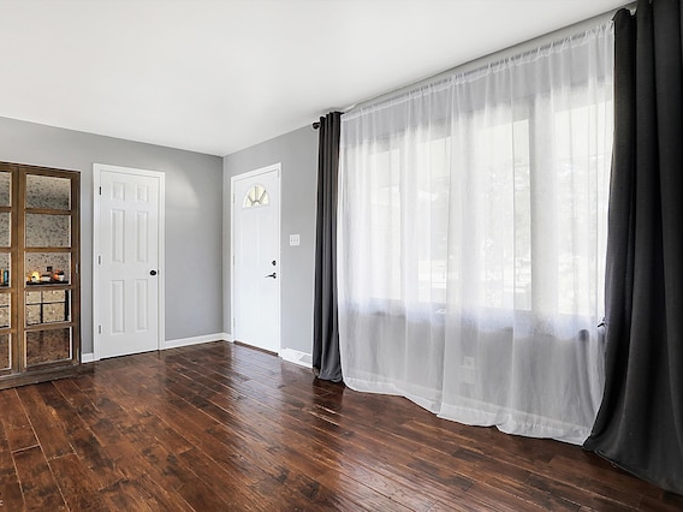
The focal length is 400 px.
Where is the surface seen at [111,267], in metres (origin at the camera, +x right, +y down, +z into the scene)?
(-2.67, 0.13, 4.72)

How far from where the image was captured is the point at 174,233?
523 cm

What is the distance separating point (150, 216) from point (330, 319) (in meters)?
2.75

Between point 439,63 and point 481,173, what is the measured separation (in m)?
0.90

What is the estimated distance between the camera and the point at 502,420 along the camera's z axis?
2.69 m

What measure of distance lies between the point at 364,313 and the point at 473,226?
50.8 inches

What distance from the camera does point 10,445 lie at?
2.54m

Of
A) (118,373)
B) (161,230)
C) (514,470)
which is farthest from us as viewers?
(161,230)

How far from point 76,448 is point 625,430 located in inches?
125

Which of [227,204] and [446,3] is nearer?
[446,3]

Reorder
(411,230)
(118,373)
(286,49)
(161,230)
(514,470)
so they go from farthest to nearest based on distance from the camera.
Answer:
(161,230) → (118,373) → (411,230) → (286,49) → (514,470)

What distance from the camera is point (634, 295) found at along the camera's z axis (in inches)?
83.8

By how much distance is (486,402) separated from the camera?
2779mm

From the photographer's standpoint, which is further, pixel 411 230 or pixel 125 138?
pixel 125 138

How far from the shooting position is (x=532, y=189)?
2.57 m

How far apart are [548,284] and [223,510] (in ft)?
7.27

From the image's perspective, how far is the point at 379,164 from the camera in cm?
355

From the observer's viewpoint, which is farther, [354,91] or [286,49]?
[354,91]

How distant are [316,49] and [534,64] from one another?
4.77 ft

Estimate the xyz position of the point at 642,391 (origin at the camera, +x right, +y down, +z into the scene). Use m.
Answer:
(1.60, 0.72, 2.09)

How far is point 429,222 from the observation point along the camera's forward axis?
10.3ft

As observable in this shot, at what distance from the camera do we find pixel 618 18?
2.21 meters

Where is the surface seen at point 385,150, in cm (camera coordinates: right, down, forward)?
(39, -92, 351)
